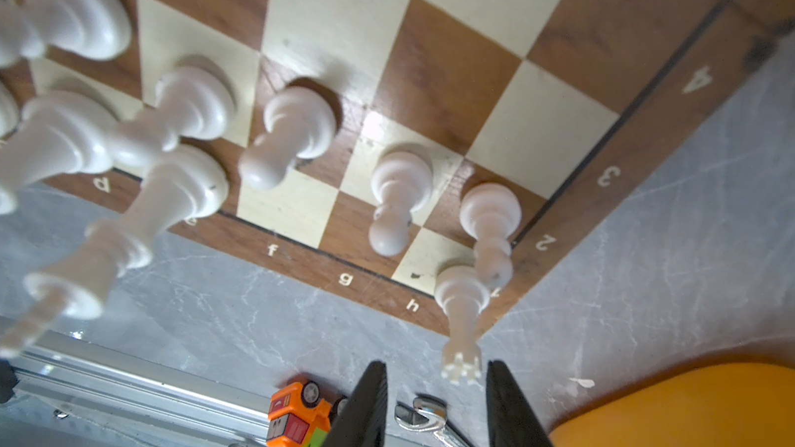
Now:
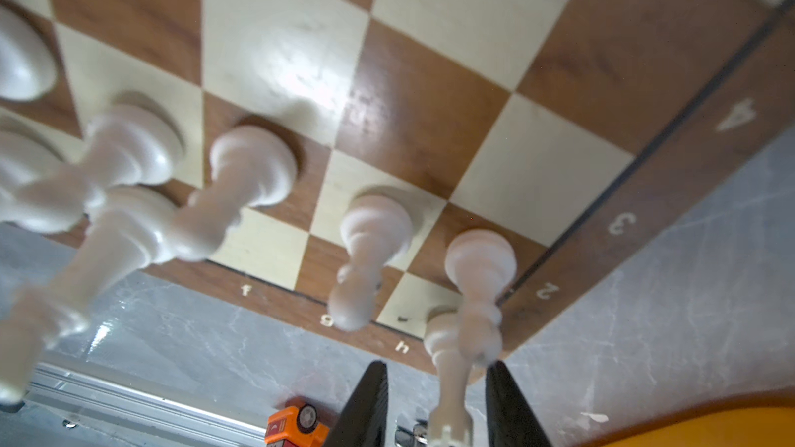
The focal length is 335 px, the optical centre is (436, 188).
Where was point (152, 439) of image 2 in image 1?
[146, 428]
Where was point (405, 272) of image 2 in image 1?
[422, 227]
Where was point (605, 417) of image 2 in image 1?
[591, 383]
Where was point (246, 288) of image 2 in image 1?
[273, 248]
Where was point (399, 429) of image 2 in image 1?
[399, 405]
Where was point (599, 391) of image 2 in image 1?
[587, 355]
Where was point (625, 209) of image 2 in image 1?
[611, 163]
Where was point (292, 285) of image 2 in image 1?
[317, 243]
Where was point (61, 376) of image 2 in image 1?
[54, 361]
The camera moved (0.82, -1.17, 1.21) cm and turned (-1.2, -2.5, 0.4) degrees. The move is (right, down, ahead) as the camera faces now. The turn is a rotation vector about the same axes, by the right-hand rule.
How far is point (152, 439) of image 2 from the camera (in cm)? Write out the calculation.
Same point in image 1: (146, 428)
Lens distortion: small, but non-square pixels can throw off triangulation
Depth by eye ≈ 25.1 cm
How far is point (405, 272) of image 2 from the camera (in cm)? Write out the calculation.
Same point in image 1: (422, 227)
Lens distortion: small
Without the rotation = (422, 227) rotated by (1.2, 2.5, -0.4) degrees = (437, 220)
Shift in y = 220 - 272 = -52 px
Pixels from centre = 220 - 188 = 32 px
Depth = (focal length · move down - pixels from centre · move ahead) / shift = (335 · (-1.17) - 32 · 1.21) / (-52) = (-391.95 - 38.72) / (-52) = -430.67 / (-52) = 8.3 cm
